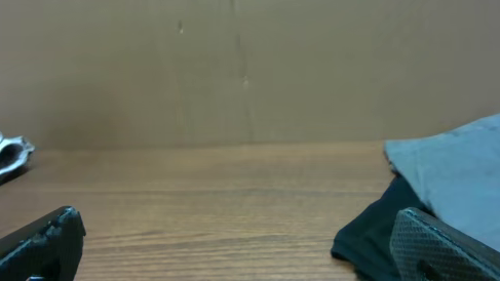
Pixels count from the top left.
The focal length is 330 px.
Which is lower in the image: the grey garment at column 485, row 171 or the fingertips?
the fingertips
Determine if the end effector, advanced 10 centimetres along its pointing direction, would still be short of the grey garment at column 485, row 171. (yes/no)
yes
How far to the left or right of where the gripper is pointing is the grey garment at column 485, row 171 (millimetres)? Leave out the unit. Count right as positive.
306
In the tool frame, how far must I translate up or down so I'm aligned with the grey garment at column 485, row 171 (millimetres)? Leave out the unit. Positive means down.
176
